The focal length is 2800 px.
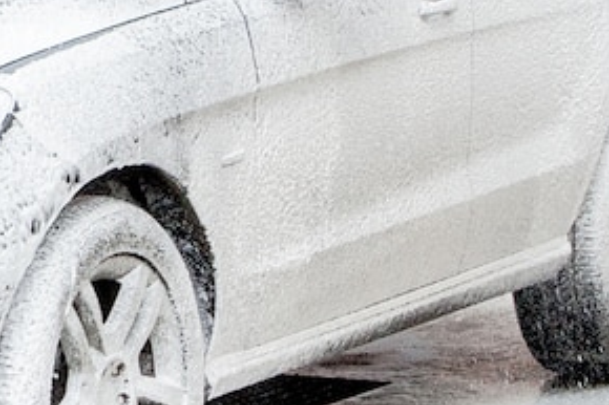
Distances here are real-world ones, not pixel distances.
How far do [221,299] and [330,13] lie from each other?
30.8 inches

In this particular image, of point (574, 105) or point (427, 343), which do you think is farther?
point (427, 343)

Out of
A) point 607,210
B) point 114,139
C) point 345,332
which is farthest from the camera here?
point 607,210

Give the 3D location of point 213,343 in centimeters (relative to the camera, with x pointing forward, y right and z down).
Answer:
(589, -19, 30)

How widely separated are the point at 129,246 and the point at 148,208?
0.93ft

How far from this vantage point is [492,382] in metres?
8.05

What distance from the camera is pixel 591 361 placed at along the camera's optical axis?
7.86 m

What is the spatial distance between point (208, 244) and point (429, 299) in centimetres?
112

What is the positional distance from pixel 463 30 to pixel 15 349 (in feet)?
6.83

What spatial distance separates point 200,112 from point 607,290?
223 centimetres

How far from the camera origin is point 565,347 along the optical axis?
25.6 feet

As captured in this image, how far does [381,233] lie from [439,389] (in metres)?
1.54

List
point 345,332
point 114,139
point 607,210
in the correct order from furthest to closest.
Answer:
point 607,210 > point 345,332 > point 114,139

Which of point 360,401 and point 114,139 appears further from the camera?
point 360,401

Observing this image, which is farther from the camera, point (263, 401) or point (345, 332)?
point (263, 401)

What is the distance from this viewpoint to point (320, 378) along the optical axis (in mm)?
8073

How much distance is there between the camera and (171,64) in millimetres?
5656

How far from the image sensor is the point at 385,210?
6.49 m

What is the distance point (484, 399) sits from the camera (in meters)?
7.77

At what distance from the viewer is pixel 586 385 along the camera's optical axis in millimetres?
7953

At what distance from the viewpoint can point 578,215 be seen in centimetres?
762

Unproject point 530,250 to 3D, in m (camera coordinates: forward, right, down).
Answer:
(7.32, 0.59, 0.13)

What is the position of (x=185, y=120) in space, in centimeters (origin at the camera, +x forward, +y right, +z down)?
(567, -24, -17)
